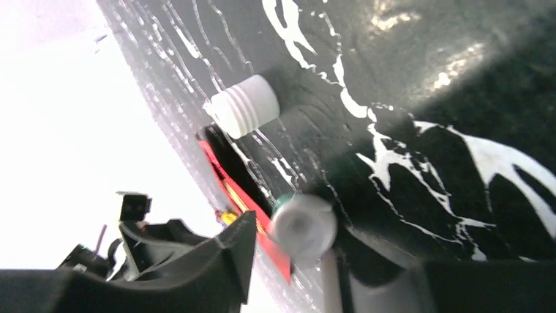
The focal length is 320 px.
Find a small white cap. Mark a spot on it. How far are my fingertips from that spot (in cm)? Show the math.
Where the fingertips would meet: pixel (286, 216), depth ≈ 14.9 cm
Small white cap: pixel (245, 105), depth ≈ 12.5 cm
Ahead = object depth − fingertip depth = 12.5 − 14.9 = -2.4 cm
Right of the fingertips ≈ -1.5 cm
Down from the fingertips ≈ -4.6 cm
Total distance = √(ahead² + right² + down²) = √((-2.4)² + (-1.5)² + (-4.6)²) = 5.4 cm
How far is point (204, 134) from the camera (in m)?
0.33
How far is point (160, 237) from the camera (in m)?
0.45
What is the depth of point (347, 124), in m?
0.10
